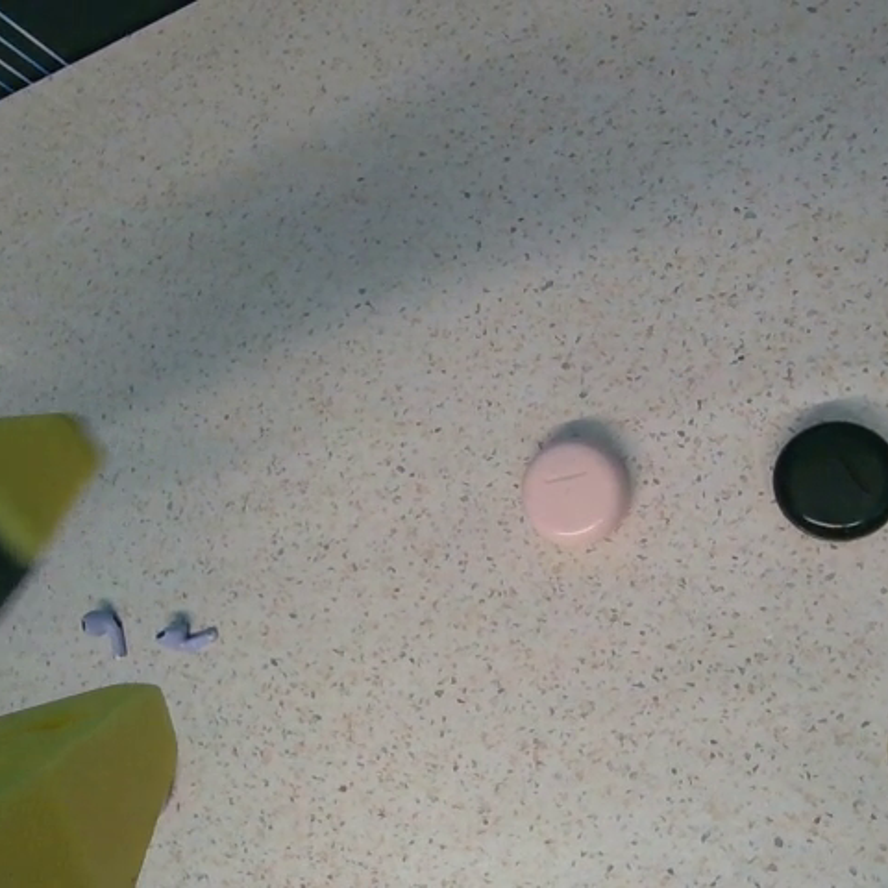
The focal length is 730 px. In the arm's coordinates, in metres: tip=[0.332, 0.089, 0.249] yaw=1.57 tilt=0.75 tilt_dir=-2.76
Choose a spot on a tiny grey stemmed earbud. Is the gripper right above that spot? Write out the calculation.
Tiny grey stemmed earbud: at (102, 620)
Spot straight below the gripper: (709, 644)
Gap right in the picture ≈ -0.341 m
Gap up in the picture ≈ 0.011 m
Picture right, in the arm's axes = (cos(yaw), sin(yaw)) = (cos(1.57), sin(1.57)) = (0.001, 1.000)
Picture up, in the arm's axes = (-sin(yaw), cos(yaw)) = (-1.000, 0.001)
Move = gap right · picture right + gap up · picture up = -0.341 · (0.001, 1.000) + 0.011 · (-1.000, 0.001) = (-0.011, -0.341) m
New position = tip + move = (0.332, 0.089) + (-0.011, -0.341) = (0.321, -0.252) m
Length of the move = √((-0.011)² + (-0.341)²) = 0.341 m
Lined up (within 0.02 m)? 0.341 ≥ 0.02, so no
